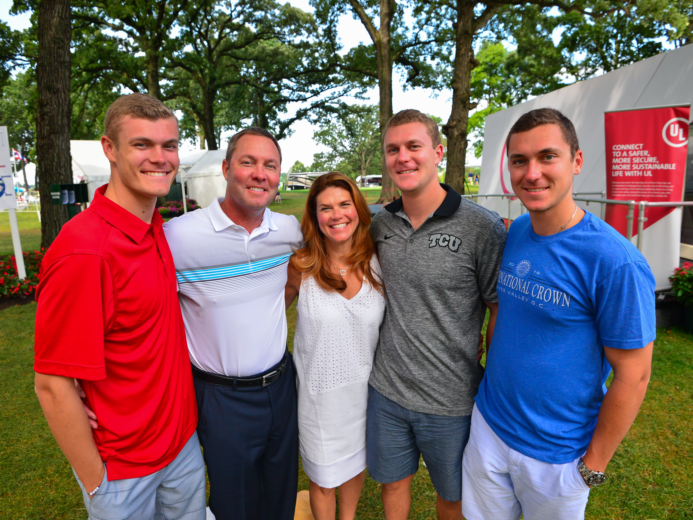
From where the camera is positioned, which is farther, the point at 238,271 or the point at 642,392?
the point at 238,271

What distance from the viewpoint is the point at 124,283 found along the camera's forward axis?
1.68m

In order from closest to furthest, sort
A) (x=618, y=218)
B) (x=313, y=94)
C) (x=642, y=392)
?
(x=642, y=392) → (x=618, y=218) → (x=313, y=94)

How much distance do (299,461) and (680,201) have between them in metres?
5.89

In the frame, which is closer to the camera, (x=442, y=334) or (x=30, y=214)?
(x=442, y=334)

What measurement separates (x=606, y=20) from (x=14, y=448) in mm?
17107

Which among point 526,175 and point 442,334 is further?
point 442,334

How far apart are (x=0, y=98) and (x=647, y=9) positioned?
1923 centimetres

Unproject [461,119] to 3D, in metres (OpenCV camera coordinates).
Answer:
(2.90, -3.55, 10.47)

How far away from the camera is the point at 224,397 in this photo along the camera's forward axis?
2.25m

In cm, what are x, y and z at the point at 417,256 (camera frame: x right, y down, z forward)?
(39, -2, 229)

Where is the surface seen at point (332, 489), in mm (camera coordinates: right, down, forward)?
(-88, 1427, 2580)

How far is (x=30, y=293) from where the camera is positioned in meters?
8.03

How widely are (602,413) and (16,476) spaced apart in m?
4.28

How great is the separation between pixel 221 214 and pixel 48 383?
1.15m

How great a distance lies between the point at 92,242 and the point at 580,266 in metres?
1.94

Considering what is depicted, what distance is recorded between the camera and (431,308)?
7.41ft

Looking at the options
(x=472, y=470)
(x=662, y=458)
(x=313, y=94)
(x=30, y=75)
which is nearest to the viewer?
(x=472, y=470)

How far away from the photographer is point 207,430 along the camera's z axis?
224 cm

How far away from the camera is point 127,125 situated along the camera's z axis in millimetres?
1739

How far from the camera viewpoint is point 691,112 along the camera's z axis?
7858 mm

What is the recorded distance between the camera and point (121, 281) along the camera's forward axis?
1667 millimetres

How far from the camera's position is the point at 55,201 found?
7.49 meters
